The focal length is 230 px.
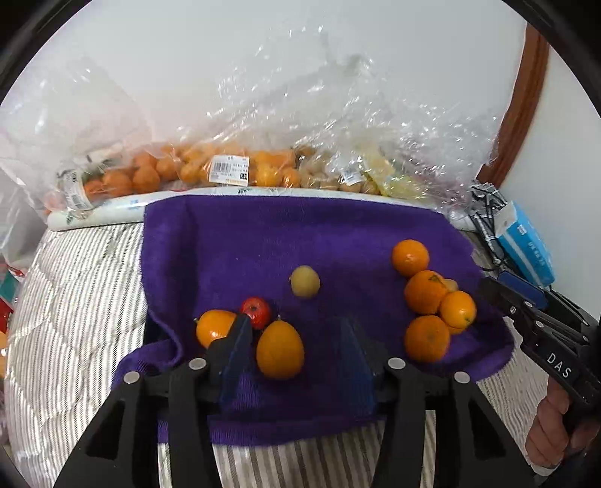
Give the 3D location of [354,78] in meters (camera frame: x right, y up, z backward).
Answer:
(0.086, 0.274, -0.260)

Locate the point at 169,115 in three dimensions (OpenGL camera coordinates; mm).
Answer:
(-185, 210, -248)

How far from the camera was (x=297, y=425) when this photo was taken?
107mm

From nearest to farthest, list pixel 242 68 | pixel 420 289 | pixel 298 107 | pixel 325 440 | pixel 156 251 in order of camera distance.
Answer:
pixel 325 440 → pixel 156 251 → pixel 420 289 → pixel 242 68 → pixel 298 107

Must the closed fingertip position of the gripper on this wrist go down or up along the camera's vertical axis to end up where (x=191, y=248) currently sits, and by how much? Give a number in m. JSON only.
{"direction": "up", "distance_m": 0.045}

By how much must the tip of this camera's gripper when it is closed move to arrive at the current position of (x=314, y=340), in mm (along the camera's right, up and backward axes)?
(14, -28, -43)

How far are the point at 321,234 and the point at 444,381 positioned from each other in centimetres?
19.9

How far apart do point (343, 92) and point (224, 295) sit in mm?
307

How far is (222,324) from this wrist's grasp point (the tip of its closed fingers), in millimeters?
51

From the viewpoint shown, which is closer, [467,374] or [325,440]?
[467,374]

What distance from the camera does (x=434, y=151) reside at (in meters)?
0.28

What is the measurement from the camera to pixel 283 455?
4.65 inches

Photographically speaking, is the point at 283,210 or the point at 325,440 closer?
the point at 325,440

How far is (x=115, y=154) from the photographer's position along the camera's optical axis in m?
0.22

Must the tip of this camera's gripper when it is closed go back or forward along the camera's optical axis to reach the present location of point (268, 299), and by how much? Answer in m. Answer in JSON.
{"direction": "forward", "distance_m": 0.061}

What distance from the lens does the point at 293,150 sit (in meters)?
0.30

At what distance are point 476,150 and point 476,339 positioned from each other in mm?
383

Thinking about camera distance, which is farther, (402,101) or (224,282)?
(402,101)

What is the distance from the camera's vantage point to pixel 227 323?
144 mm

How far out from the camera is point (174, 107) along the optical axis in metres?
0.24

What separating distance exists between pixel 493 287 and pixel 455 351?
85 mm

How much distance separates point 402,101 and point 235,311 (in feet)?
1.25

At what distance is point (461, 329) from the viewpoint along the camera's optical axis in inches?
6.05

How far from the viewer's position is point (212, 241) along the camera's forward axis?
0.21 m

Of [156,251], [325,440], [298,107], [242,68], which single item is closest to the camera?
[325,440]

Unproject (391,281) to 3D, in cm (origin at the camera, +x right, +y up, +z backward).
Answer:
(9.7, -2.1, -22.3)

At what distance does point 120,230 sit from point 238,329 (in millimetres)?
231
